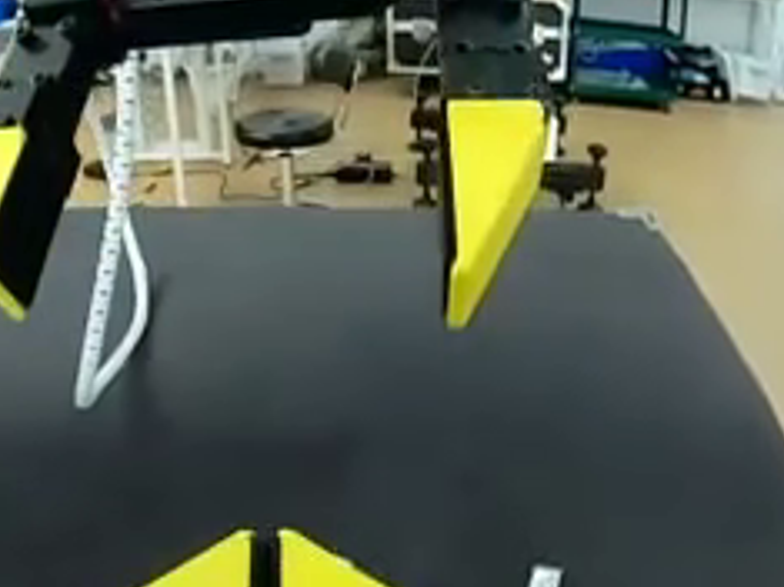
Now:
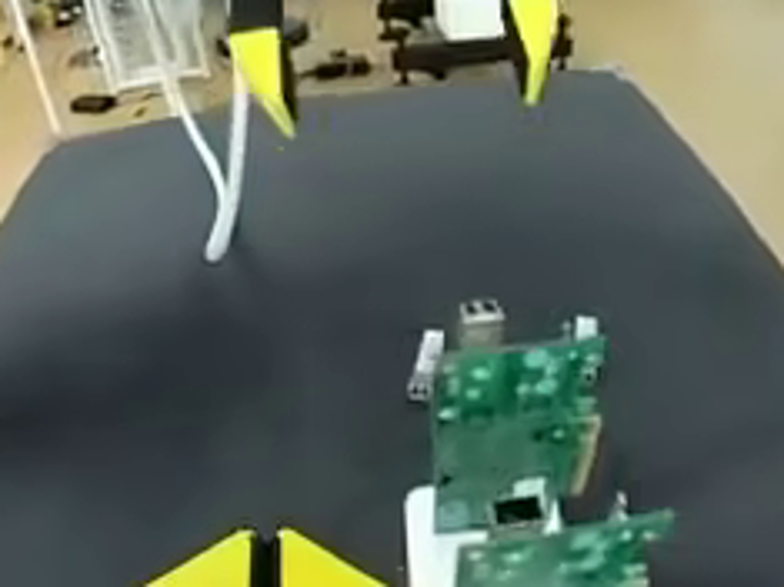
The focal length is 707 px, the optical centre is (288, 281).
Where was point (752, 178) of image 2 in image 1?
[775, 340]
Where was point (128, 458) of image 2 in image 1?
out of view
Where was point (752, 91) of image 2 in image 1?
out of view
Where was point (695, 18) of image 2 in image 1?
[735, 164]
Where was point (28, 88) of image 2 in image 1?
hidden
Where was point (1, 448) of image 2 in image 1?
out of view
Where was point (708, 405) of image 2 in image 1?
out of view
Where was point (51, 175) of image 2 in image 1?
out of view
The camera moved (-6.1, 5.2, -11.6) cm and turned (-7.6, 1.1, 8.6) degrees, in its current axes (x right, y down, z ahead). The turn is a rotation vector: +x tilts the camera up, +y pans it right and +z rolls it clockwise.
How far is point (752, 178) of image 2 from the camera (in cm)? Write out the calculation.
In image 1: (775, 340)
Lens distortion: too large to triangulate
Depth by eye ≈ 173.1 cm
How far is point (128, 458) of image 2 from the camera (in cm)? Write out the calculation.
In image 1: out of view, so can't triangulate
Depth by eye ≈ 41.6 cm
